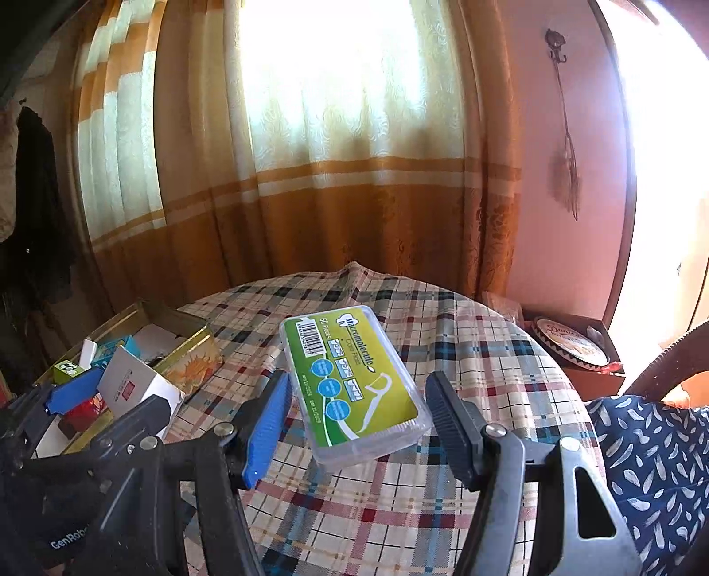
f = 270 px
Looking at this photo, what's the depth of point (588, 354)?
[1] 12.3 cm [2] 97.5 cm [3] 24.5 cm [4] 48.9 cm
4
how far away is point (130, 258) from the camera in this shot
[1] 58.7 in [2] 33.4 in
2
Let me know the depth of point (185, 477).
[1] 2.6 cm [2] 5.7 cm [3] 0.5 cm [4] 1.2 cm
2
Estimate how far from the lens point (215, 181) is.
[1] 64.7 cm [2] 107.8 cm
1
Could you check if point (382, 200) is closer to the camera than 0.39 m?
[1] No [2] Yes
1
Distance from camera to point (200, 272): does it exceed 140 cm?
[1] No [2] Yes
1
